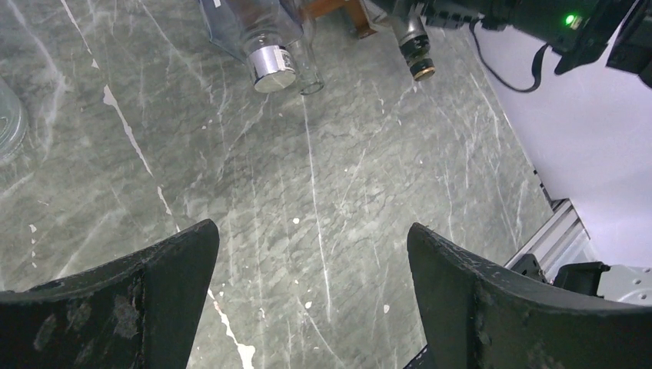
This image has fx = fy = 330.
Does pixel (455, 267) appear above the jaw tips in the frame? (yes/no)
No.
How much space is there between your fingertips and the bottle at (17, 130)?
I'd put it at 11.7 in.
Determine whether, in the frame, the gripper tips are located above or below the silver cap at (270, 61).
The gripper tips appear below the silver cap at (270, 61) in the frame.
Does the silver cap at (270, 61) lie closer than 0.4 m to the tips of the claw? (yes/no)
Yes
